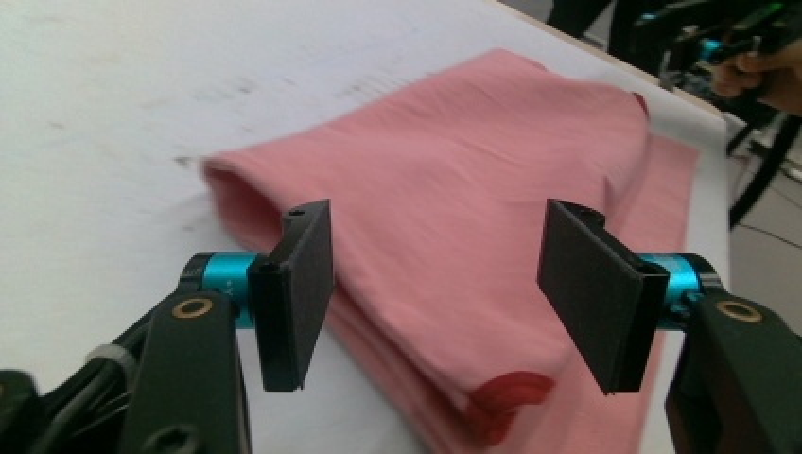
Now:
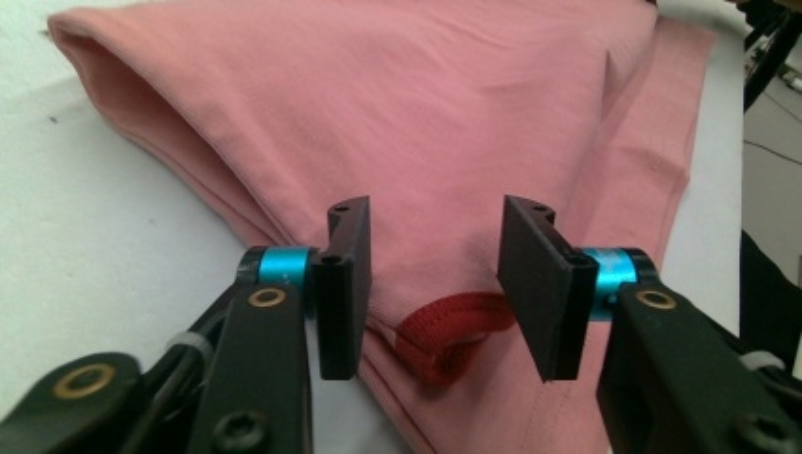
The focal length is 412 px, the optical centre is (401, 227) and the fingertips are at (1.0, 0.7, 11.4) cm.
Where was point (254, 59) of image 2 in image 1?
[341, 186]
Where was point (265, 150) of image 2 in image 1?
[354, 250]
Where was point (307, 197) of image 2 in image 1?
[384, 286]
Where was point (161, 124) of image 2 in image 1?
[270, 234]
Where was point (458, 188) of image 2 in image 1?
[492, 286]
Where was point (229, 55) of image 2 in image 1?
[325, 182]
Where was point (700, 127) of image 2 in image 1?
[690, 233]
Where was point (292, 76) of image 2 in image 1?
[366, 199]
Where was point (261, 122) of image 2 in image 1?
[350, 231]
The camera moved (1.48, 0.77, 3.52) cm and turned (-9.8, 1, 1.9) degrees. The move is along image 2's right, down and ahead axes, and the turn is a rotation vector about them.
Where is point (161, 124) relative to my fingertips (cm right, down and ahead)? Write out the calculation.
In image 1: (270, 234)
Lens distortion: small
Corrected for the turn = (270, 234) rotated by (9.8, -1, -1.9) degrees = (260, 167)
Disparity in x = 260 - 161 = 99 px
Pixels from centre = 260 - 401 = -141 px
Depth = (focal length * move right - pixels from centre * move ahead) / disparity = (412 * 1.48 - (-141) * 3.52) / 99 = (609.76 - (-496.32)) / 99 = 1106.08 / 99 = 11.2 cm
Right of the camera = (x - centre x) * depth / focal length = (161 - 401) * 11.2 / 412 = -6.5 cm
Down from the camera = (y - centre y) * depth / focal length = (124 - 227) * 11.2 / 412 = -2.8 cm
Offset = (right, down, depth) - fingertips = (-6.5, -2.8, 11.2) - (1.0, 0.7, 11.4) = (-7.5, -3.5, -0.2) cm
If I closed now, would that point be between the fingertips? no
